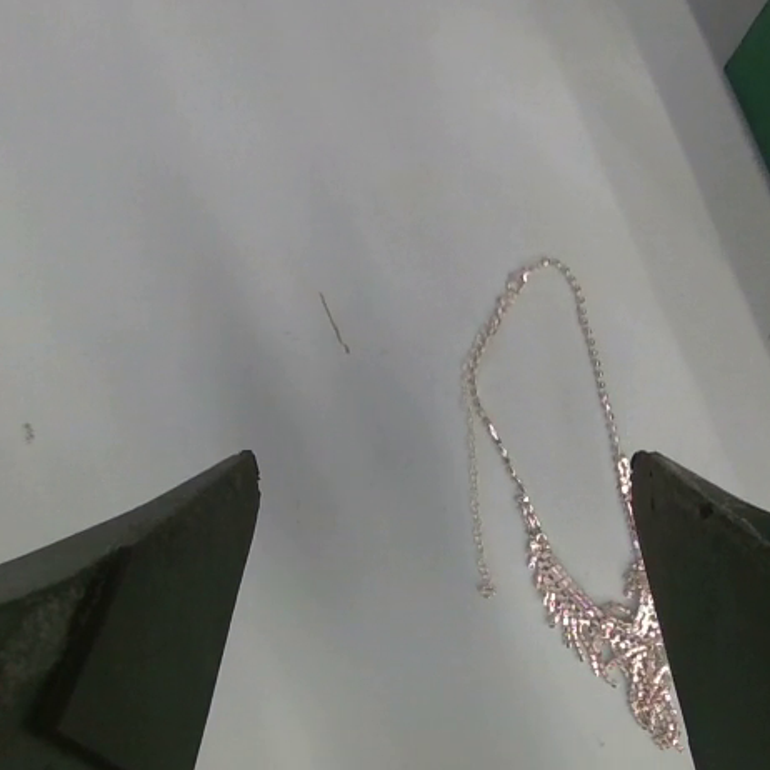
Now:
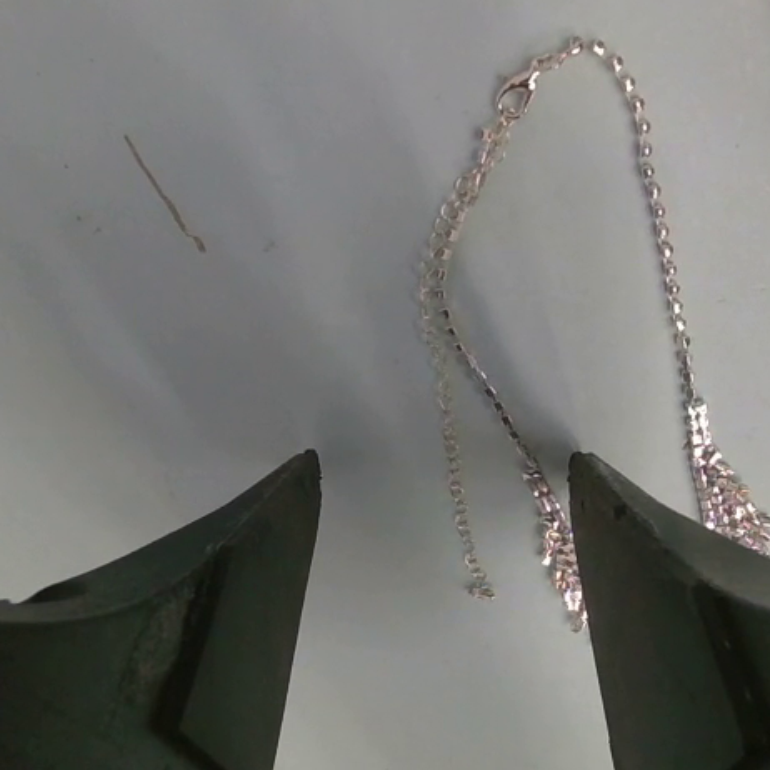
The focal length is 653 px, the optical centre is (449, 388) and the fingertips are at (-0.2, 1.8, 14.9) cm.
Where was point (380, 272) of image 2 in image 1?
[442, 369]
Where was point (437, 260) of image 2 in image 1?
[473, 364]
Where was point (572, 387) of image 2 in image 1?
[547, 443]
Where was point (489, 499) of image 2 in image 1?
[495, 517]
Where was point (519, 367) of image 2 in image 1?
[516, 431]
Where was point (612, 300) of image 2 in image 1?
[569, 392]
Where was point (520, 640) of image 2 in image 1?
[512, 635]
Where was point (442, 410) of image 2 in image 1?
[470, 455]
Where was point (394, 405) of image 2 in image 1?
[443, 448]
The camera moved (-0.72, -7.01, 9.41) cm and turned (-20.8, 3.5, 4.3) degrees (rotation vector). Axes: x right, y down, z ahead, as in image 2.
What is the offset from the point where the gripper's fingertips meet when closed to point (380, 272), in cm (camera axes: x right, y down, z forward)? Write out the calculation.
Match in image 1: (442, 369)
Lens distortion: small
Corrected for the turn = (442, 369) rotated by (20.8, -3.5, -4.3) degrees = (388, 120)
Parallax in y = 120 − 272 = -152 px
Pixels from centre = 120 − 388 = -268 px
Depth = (focal length × move down − pixels from centre × move ahead) ÷ parallax = (653 × (-7.01) − (-268) × 9.41) ÷ (-152) = (-4577.53 − (-2521.88)) ÷ (-152) = -2055.65 ÷ (-152) = 13.5 cm
Right of the camera = (x − centre x) × depth ÷ focal length = (380 − 449) × 13.5 ÷ 653 = -1.4 cm
Down from the camera = (y − centre y) × depth ÷ focal length = (272 − 388) × 13.5 ÷ 653 = -2.4 cm
From the fingertips = (right, down, depth) − fingertips = (-1.4, -2.4, 13.5) − (-0.2, 1.8, 14.9) = (-1.2, -4.2, -1.4) cm
Between the fingers? no
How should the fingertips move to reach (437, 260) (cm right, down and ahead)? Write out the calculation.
Match in image 1: (473, 364)
Lens distortion: small
Corrected for the turn = (473, 364) rotated by (20.8, -3.5, -4.3) degrees = (421, 112)
Parallax in y = 112 − 260 = -148 px
Pixels from centre = 112 − 388 = -276 px
Depth = (focal length × move down − pixels from centre × move ahead) ÷ parallax = (653 × (-7.01) − (-276) × 9.41) ÷ (-148) = (-4577.53 − (-2597.16)) ÷ (-148) = -1980.37 ÷ (-148) = 13.4 cm
Right of the camera = (x − centre x) × depth ÷ focal length = (437 − 449) × 13.4 ÷ 653 = -0.2 cm
Down from the camera = (y − centre y) × depth ÷ focal length = (260 − 388) × 13.4 ÷ 653 = -2.6 cm
From the fingertips = (right, down, depth) − fingertips = (-0.2, -2.6, 13.4) − (-0.2, 1.8, 14.9) = (0.0, -4.4, -1.5) cm
Between the fingers? no
